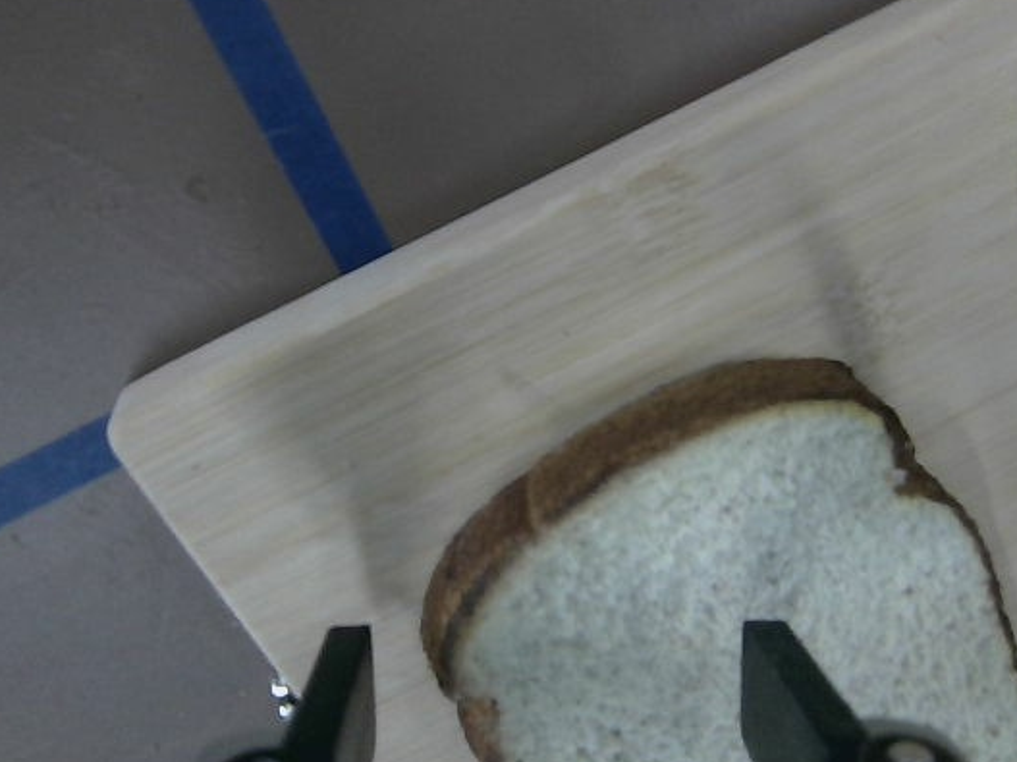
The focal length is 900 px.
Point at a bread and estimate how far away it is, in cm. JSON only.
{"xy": [757, 490], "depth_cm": 15.2}
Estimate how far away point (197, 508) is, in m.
0.15
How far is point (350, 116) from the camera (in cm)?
14.4
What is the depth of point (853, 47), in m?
0.14
